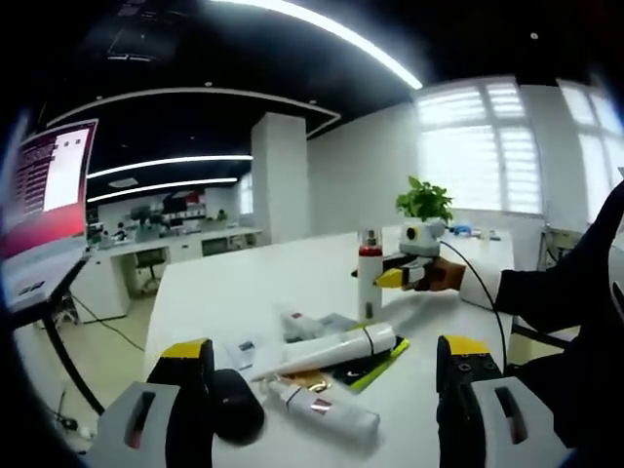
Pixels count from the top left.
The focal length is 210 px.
Prompt: Would the long white tube at column 327, row 349 be farther from the viewpoint than point column 441, row 363?
Response: Yes

Prompt: Would point column 409, row 138 be farther from the viewpoint than the red label at column 321, row 409?
Response: Yes

Prompt: Would point column 436, row 86 be farther from the viewpoint than point column 267, row 365?
Response: Yes

Prompt: Would point column 414, row 152 be farther from the viewpoint than point column 264, row 389?
Response: Yes

Prompt: Estimate the camera's range to point column 425, row 407.
Response: 140 mm

